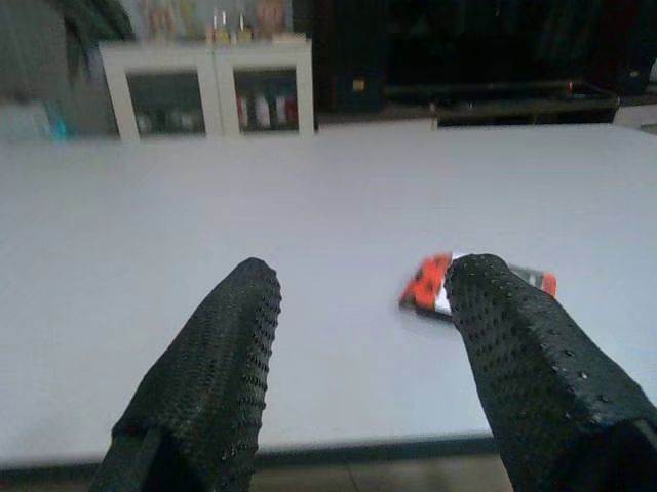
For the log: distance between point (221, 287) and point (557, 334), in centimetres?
~6.1cm.
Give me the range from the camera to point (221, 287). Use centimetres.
~8.3cm.
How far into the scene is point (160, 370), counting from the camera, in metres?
~0.064m.
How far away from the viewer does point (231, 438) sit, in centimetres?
~6.3cm.
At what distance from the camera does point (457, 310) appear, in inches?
~3.9in.
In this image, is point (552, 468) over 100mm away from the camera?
No.
